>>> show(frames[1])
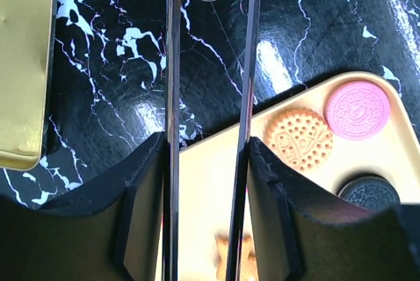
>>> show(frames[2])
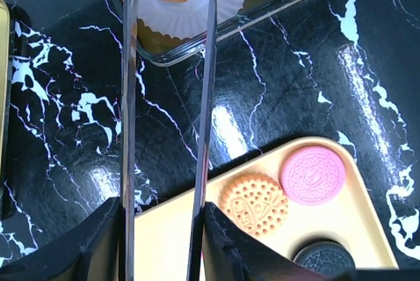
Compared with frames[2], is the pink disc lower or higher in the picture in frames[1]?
higher

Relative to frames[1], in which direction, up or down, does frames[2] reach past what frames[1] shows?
up

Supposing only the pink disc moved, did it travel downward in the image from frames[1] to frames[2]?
yes

